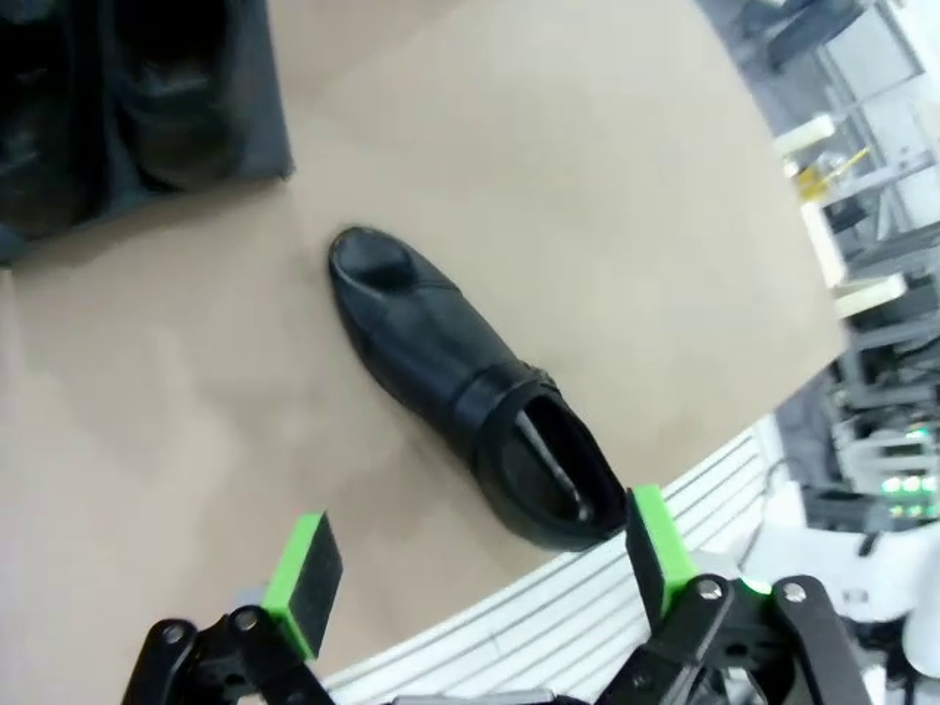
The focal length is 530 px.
The longest side of the shoe seen at [470, 397] is approximately 26.7 cm.
The estimated width of the shoe seen at [470, 397] is 7.0 cm.
Along the camera's viewing axis, the shoe seen at [470, 397] is 31.3 cm out.
distance from the shoe seen at [470, 397] to the stand seen at [221, 105] is roughly 20.9 cm
